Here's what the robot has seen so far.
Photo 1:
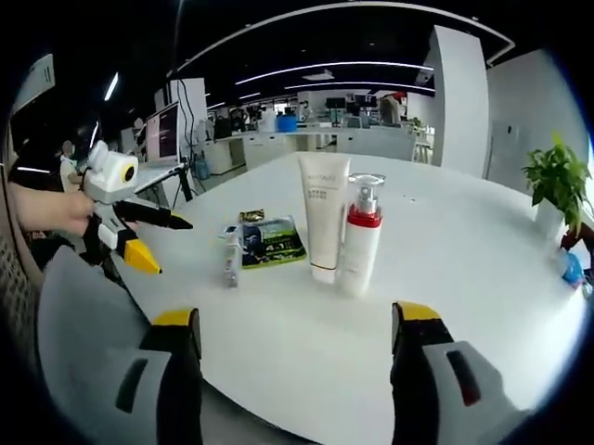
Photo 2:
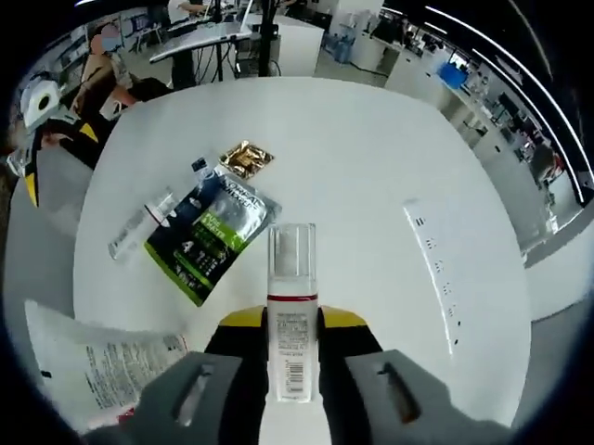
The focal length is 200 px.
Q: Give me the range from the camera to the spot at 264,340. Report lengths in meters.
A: 0.076 m
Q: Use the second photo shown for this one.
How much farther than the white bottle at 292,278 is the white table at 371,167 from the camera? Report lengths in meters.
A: 0.215 m
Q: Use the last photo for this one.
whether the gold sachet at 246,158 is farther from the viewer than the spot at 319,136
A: no
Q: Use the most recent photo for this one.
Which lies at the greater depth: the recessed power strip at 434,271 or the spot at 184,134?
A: the spot at 184,134
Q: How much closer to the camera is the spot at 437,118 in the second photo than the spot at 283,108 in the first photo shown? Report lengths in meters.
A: 4.501 m
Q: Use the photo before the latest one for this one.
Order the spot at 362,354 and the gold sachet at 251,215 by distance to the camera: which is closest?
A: the spot at 362,354
